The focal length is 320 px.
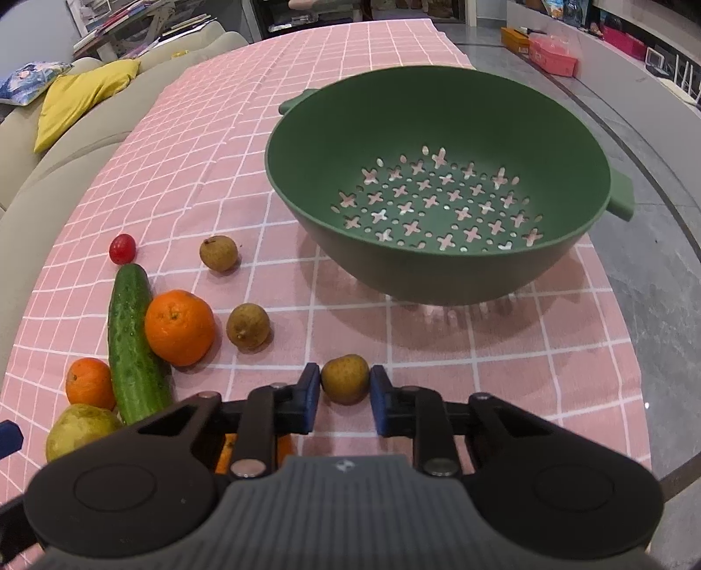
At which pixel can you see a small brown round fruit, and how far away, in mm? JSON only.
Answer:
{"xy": [345, 378], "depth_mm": 138}

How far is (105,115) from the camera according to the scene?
0.642 m

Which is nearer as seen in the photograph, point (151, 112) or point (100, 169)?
point (100, 169)

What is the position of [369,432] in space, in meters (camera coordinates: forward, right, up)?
(0.160, 0.013, -0.070)

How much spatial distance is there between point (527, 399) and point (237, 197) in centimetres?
27.5

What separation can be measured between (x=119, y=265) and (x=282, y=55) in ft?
1.810

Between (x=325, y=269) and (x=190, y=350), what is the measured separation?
0.102 meters

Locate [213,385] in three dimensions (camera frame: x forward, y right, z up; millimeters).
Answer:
(188, -82, -55)

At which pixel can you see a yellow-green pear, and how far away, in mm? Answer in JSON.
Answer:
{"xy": [80, 428], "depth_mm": 125}

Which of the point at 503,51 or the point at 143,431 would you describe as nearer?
the point at 143,431

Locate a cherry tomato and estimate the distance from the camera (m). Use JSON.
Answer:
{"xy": [121, 249], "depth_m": 0.253}

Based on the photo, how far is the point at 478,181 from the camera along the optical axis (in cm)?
24.1

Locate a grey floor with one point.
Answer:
[656,285]

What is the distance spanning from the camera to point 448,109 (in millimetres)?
225

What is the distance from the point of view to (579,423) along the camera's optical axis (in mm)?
139

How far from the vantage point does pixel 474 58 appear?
4.580 ft

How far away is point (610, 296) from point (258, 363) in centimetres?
23.8

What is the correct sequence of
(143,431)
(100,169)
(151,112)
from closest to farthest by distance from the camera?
1. (143,431)
2. (100,169)
3. (151,112)

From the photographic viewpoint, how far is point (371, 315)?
197 millimetres

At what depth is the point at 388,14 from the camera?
2.326 meters

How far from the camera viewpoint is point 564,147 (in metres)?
0.165

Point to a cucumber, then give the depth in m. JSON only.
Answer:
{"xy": [132, 333], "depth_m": 0.179}

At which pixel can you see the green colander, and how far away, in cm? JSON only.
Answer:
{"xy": [438, 280], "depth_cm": 13.2}
